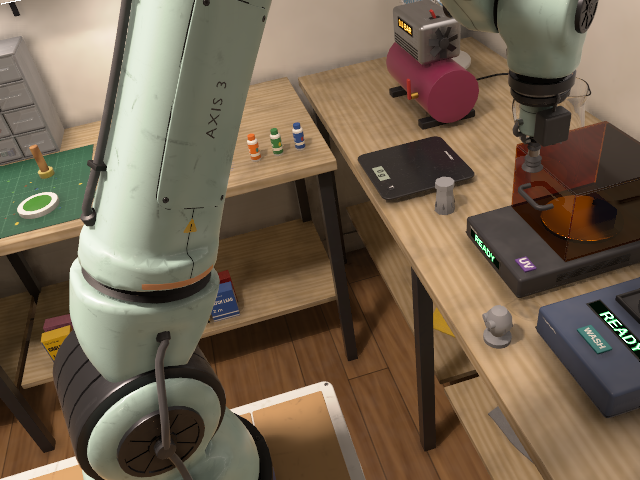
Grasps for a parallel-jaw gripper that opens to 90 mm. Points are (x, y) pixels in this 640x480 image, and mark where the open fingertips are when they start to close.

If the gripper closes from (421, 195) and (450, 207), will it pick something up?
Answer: No

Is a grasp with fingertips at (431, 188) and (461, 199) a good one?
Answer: Yes

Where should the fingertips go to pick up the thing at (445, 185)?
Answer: [[430, 194], [458, 194]]

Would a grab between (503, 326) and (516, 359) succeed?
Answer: No

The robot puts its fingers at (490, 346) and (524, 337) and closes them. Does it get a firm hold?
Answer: No

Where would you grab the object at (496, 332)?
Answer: [[482, 330], [517, 324]]

